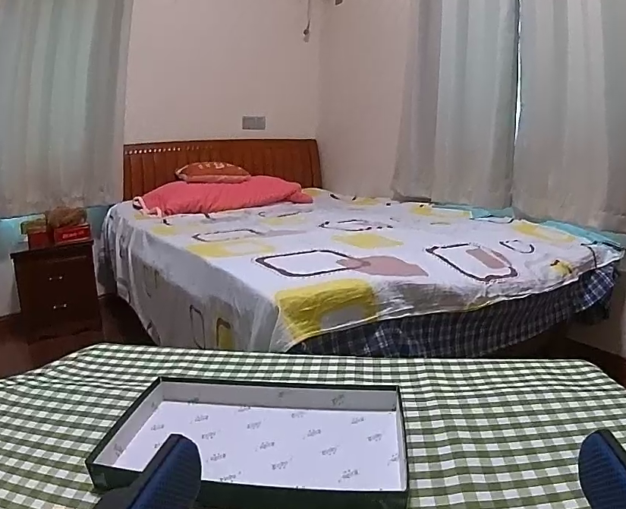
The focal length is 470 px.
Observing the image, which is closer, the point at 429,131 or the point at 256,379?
the point at 256,379

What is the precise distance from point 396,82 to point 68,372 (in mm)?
2407

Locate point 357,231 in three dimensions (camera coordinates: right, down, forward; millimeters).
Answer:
(149, -79, 1591)

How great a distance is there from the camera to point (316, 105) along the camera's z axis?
3.29 metres

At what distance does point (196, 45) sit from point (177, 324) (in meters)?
2.11

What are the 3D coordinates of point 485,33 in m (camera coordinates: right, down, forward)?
(0.761, -1.070, 1.920)

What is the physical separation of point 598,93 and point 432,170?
3.161 feet

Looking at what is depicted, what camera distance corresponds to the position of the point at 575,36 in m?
1.54

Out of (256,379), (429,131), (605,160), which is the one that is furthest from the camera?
(429,131)

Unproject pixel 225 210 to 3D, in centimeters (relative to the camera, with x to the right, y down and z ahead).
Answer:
(-45.0, -23.1, 236.7)

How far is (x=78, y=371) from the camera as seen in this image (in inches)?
28.99

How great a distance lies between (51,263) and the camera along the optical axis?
2126mm

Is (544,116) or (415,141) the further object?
(415,141)

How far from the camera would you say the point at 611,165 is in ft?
4.83

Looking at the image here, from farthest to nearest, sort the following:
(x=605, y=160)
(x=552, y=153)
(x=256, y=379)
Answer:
1. (x=552, y=153)
2. (x=605, y=160)
3. (x=256, y=379)

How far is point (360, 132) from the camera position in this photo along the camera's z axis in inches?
114.75

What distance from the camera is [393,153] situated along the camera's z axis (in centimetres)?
267.8

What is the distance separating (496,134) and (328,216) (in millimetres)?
838

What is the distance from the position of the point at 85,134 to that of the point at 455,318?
225.1 cm

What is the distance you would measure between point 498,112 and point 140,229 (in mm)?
1618

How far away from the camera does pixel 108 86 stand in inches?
93.53

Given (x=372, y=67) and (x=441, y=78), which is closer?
(x=441, y=78)

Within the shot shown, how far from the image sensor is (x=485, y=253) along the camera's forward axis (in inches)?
52.43
